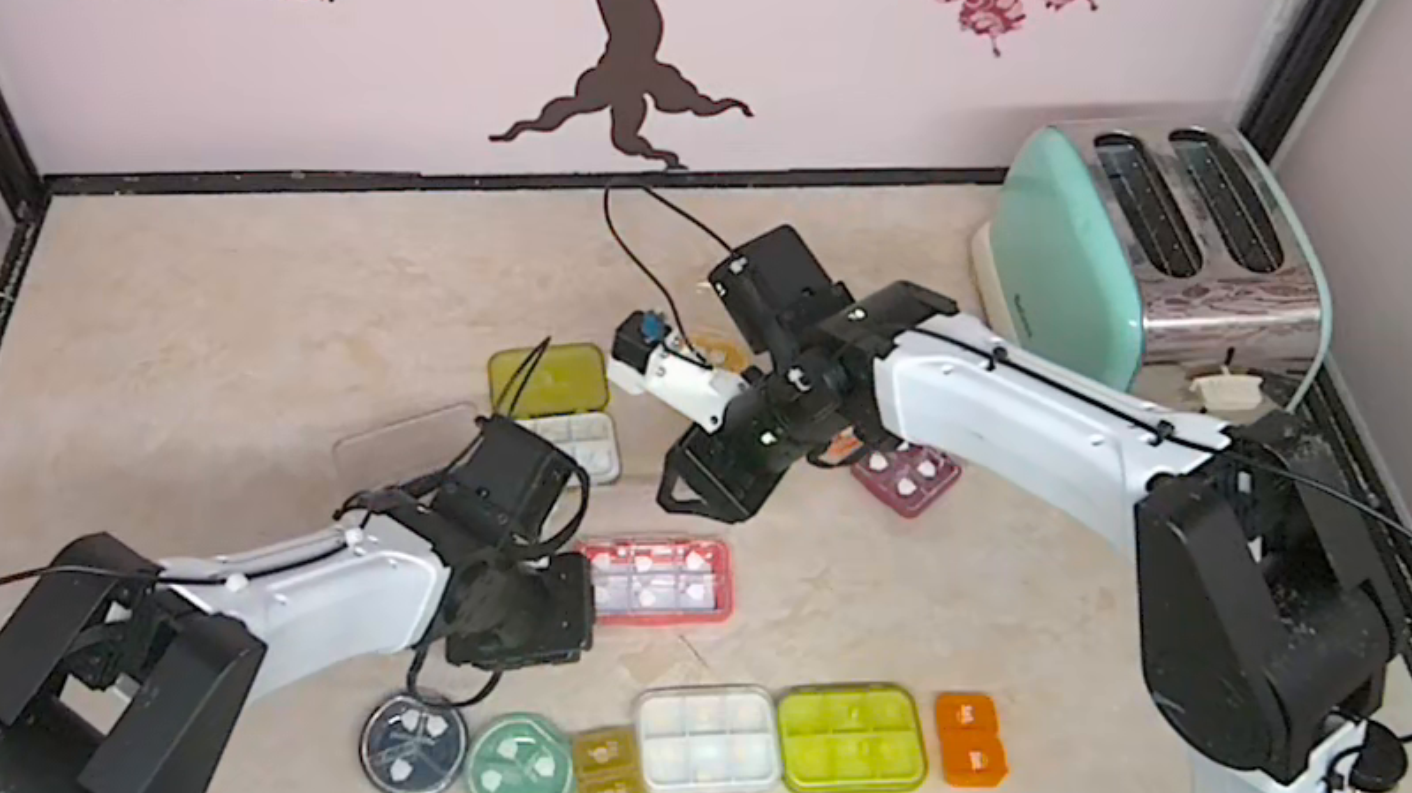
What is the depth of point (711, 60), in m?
1.194
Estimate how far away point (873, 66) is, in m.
1.198
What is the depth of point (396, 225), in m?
1.212
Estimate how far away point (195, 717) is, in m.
0.476
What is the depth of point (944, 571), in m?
0.977
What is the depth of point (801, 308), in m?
0.767
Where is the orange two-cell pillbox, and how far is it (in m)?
(974, 753), 0.864 m
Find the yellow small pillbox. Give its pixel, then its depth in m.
(614, 788), 0.845 m
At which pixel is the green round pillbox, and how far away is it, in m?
(518, 767), 0.864 m
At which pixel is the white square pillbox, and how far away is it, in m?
(702, 739), 0.879 m
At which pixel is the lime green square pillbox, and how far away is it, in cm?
(835, 739), 88.1 cm
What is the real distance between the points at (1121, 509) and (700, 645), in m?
0.442
